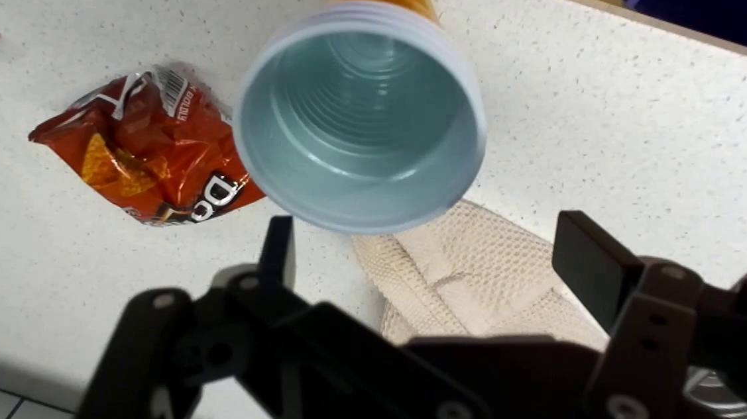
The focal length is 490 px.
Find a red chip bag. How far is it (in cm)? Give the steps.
Position in the image: (150, 150)
Edge pixels: (105, 85), (175, 224)
Apparent size = √((175 − 105)² + (224 − 85)²) = 156 px
Physical size ≈ 9.6 cm
Distance = focal length × physical size ÷ apparent size = 490 × 9.6 ÷ 156 = 30.2 cm
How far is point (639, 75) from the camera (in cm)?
28.0
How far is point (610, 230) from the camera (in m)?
0.338
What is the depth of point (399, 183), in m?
0.215
